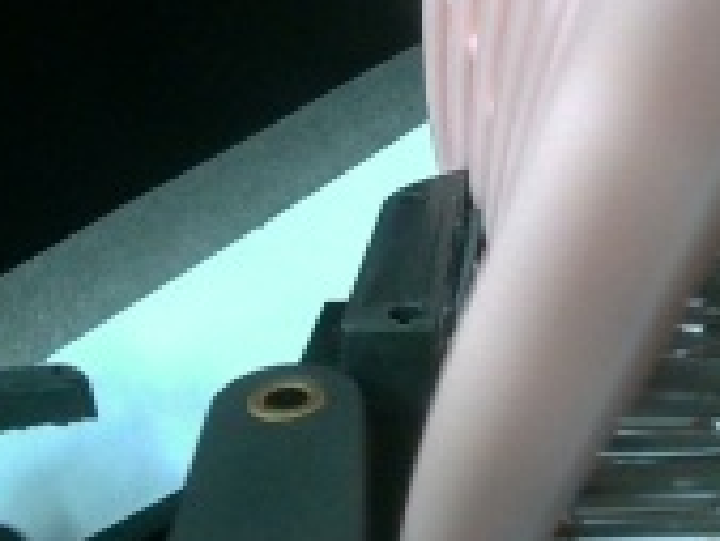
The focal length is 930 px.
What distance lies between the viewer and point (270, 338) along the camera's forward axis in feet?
1.490

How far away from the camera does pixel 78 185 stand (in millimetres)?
1375

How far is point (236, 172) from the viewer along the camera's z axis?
1509 millimetres

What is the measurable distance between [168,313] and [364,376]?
424 mm

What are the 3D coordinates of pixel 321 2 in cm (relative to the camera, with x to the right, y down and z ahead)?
(-5.3, -39.1, 134.6)

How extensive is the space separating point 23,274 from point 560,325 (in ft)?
5.002

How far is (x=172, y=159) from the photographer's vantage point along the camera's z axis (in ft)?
4.658

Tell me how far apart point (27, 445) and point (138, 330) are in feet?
0.233

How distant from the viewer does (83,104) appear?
4.223ft

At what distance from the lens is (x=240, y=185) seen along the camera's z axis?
4.873ft

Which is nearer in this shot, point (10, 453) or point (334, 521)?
point (334, 521)

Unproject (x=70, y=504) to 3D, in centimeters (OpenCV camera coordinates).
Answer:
(-12.1, 9.9, 42.7)

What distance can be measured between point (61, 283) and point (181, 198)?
8.37 inches

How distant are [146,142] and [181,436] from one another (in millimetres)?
1007

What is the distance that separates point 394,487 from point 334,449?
12 millimetres

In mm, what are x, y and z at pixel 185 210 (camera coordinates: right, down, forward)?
(-262, -95, 1482)

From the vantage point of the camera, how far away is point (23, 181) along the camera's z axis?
4.361ft

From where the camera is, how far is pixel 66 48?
1223mm

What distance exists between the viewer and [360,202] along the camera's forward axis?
49.8cm
